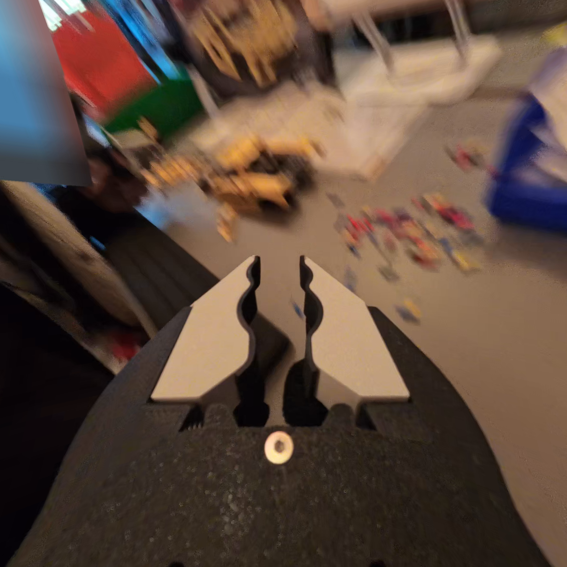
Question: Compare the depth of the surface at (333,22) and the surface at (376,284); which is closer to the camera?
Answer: The surface at (376,284)

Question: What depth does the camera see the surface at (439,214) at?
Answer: 11.0 inches

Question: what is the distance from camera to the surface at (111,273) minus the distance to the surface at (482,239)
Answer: 5.8 inches

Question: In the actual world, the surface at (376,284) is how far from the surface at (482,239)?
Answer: 4.5 inches

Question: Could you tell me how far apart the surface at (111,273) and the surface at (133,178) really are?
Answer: 7.3 inches

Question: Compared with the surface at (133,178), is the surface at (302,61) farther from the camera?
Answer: Yep

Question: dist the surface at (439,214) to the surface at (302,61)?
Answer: 19.2 inches

